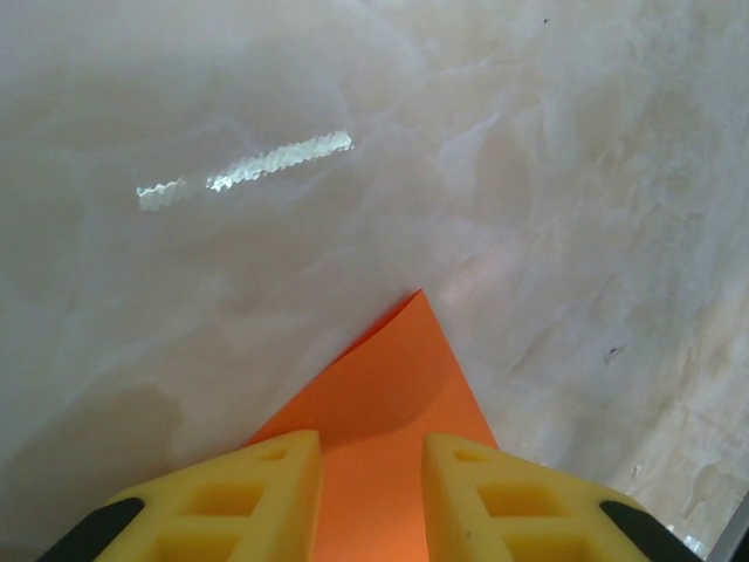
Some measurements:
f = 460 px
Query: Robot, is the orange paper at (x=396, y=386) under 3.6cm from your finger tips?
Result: Yes.
